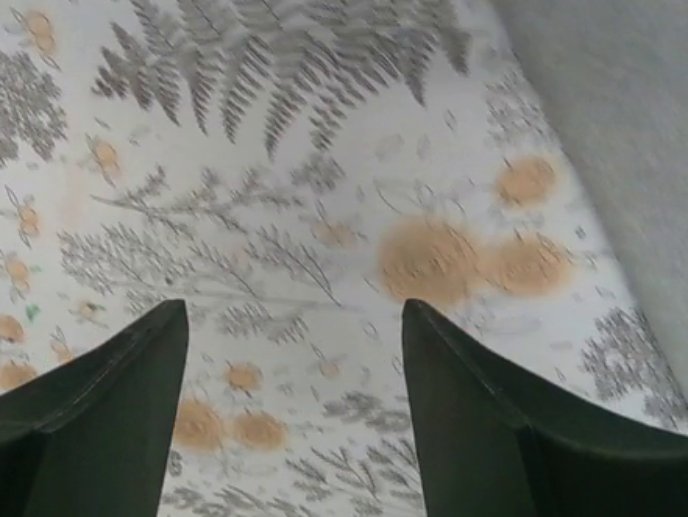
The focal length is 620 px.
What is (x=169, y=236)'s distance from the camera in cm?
28.7

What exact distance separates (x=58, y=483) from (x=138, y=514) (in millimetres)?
41

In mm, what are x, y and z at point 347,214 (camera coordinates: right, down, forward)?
(1, -19, 267)

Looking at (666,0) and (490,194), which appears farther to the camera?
(490,194)

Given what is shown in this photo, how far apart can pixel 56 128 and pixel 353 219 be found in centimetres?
14.1

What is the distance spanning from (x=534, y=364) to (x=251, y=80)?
17.9 cm

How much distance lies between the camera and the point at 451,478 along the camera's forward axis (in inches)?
4.20

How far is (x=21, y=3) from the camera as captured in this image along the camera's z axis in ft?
0.795

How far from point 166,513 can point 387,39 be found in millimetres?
323

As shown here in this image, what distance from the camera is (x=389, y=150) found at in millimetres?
250

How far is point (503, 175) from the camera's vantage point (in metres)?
0.248

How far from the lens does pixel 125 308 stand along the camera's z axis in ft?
1.029

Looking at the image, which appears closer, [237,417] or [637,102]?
[637,102]

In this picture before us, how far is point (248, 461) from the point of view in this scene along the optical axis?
1.164 feet

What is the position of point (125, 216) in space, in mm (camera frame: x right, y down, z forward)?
(-104, -20, 286)

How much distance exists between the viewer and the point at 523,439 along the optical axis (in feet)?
0.240

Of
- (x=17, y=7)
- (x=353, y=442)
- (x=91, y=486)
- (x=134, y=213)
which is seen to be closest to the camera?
(x=91, y=486)

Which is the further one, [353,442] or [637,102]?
[353,442]

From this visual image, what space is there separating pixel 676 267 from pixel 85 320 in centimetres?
28.3

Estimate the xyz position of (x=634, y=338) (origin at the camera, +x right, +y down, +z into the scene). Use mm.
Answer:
(125, 34, 275)

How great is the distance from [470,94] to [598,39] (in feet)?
0.152

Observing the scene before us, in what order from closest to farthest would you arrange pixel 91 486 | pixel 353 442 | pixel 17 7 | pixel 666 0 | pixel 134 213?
pixel 91 486, pixel 666 0, pixel 17 7, pixel 134 213, pixel 353 442

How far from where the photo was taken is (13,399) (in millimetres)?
83
